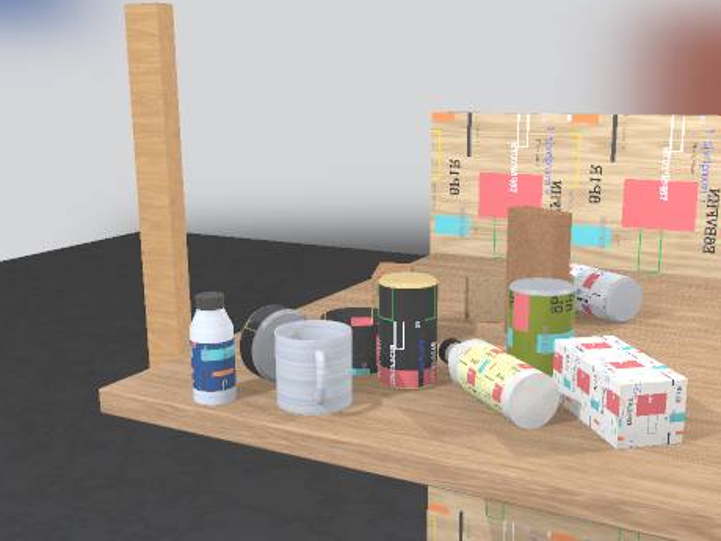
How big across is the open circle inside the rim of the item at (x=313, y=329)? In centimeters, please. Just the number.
7.9
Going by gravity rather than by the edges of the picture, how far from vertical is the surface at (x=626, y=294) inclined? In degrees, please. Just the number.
0
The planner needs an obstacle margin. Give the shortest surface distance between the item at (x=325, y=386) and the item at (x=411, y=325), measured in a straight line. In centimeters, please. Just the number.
4.5
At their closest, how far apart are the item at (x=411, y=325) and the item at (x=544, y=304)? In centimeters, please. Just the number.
8.3
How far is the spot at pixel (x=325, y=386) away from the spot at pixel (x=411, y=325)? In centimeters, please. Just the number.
13.4
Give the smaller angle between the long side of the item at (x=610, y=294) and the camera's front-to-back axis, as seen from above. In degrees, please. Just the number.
27
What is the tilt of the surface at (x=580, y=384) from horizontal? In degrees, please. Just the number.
90
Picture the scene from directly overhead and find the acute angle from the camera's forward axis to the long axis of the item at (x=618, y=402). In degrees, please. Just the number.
12
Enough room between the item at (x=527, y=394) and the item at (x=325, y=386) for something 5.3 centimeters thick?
yes
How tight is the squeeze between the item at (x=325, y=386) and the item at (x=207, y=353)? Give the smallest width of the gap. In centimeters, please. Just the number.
4.6
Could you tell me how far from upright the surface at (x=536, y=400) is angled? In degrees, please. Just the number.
0
